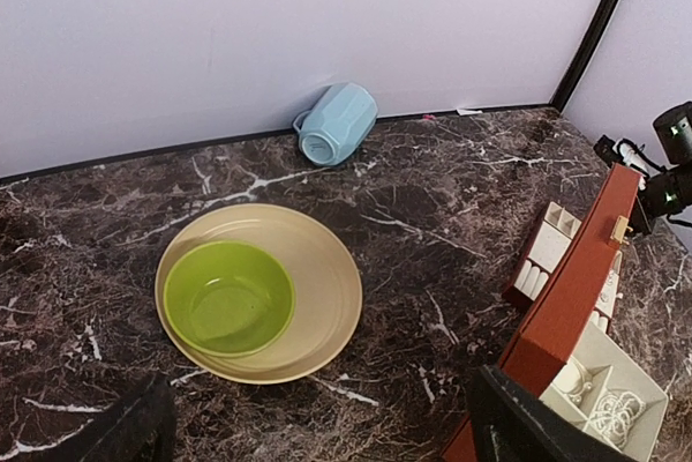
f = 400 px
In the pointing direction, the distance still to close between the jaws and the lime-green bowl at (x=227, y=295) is 0.225 metres.
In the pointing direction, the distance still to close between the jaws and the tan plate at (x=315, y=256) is 0.287 metres.
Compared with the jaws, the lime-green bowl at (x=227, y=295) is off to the left.
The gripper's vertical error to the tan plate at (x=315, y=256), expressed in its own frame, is 0.150 metres down.
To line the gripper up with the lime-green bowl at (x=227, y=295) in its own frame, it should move 0.086 metres left and 0.153 metres down.
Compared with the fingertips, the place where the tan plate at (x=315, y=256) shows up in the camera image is higher.
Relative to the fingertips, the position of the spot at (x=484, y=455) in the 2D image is lower.
